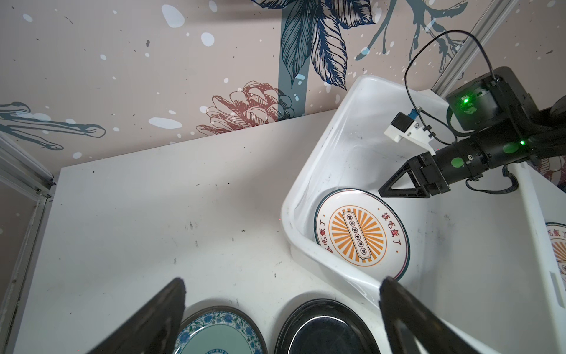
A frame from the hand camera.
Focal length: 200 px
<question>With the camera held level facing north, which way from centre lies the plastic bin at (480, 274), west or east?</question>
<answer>East.</answer>
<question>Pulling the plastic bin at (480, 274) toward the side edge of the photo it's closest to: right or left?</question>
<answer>Right.</answer>
